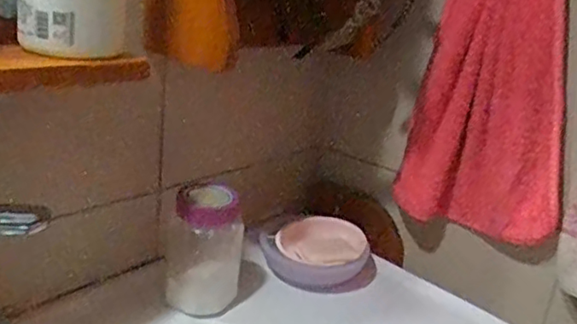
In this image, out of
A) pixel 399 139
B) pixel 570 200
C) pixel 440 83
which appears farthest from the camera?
pixel 399 139

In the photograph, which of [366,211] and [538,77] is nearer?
[538,77]

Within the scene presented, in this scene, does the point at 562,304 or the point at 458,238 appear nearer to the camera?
the point at 562,304

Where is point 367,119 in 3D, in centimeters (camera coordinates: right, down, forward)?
(10.2, -5.4, 76.5)

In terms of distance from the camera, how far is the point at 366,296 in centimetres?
67.7

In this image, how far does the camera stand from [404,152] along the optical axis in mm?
753

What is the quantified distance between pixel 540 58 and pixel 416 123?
16.8cm

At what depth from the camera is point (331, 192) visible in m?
0.830

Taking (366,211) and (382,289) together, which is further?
(366,211)

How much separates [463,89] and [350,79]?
0.478 ft

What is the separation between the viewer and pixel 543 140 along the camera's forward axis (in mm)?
626

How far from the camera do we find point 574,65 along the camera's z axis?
58.7 cm

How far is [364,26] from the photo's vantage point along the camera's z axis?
2.348ft

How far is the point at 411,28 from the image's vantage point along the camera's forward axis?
26.71 inches

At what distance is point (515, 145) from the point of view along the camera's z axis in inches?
25.62

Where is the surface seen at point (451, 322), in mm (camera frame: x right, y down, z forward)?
(174, 173, 638)

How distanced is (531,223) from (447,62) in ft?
0.662

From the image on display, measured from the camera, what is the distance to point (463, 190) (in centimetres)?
71.2

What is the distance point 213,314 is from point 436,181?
31.6 centimetres

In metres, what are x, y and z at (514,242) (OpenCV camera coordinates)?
(0.259, 0.092, 0.682)

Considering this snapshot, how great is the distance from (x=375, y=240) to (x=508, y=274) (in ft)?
0.604

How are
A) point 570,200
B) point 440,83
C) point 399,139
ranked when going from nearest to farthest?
point 570,200
point 440,83
point 399,139

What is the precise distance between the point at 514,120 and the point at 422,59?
12.3 cm
